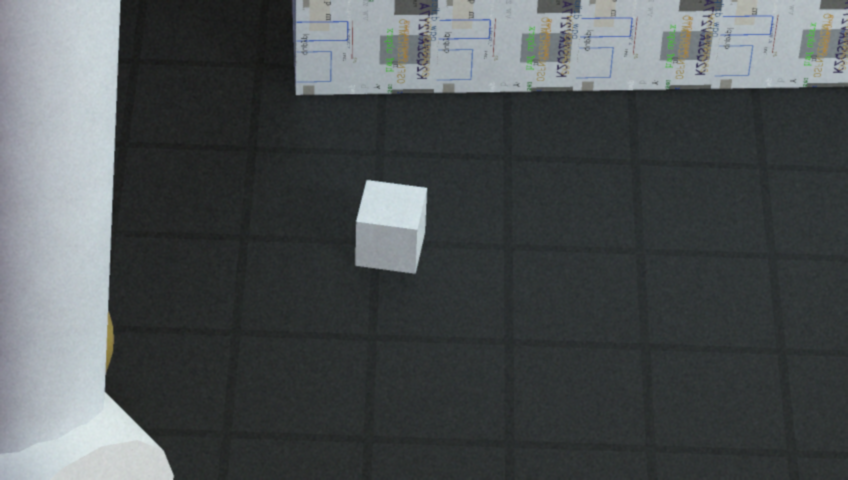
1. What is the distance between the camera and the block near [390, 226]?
approximately 1.106 metres
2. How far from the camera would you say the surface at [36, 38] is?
approximately 0.761 metres
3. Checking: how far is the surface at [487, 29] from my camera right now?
approximately 1.176 metres
